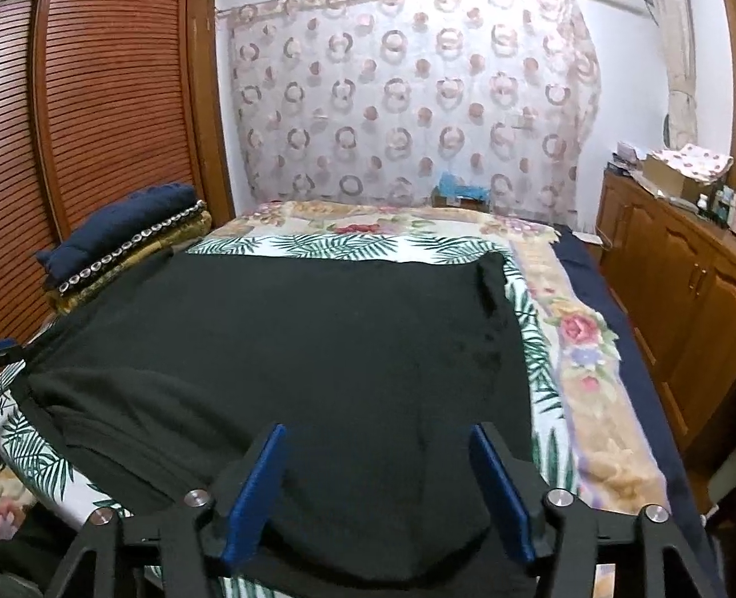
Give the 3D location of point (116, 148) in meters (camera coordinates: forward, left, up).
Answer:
(0.883, 0.798, 0.510)

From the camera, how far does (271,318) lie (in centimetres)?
33.6

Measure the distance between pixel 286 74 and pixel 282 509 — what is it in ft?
7.62

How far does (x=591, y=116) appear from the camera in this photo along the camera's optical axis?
1533 mm

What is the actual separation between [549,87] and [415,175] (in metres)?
0.95

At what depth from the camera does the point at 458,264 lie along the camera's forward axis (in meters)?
0.40

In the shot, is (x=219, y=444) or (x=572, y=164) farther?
(x=572, y=164)

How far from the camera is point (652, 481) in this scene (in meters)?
0.35

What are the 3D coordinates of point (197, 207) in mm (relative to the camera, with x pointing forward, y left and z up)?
(535, 277, 156)

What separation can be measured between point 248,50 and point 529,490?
254.5 cm

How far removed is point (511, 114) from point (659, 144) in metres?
0.93

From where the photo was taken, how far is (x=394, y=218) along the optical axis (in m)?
1.39

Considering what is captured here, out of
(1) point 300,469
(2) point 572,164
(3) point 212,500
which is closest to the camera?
(3) point 212,500

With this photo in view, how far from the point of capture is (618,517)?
5.9 cm

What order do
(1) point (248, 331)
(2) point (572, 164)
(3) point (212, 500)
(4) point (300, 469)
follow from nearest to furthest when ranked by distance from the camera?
(3) point (212, 500)
(4) point (300, 469)
(1) point (248, 331)
(2) point (572, 164)

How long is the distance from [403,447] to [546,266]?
1001mm

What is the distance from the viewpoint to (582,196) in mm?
1768

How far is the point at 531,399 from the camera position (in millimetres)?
219

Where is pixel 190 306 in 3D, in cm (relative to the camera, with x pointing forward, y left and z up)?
(37.1, 19.7, -0.3)

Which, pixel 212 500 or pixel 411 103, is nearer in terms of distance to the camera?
pixel 212 500

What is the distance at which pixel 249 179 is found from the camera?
7.524ft

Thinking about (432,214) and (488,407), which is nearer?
(488,407)

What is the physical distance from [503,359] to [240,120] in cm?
241.2
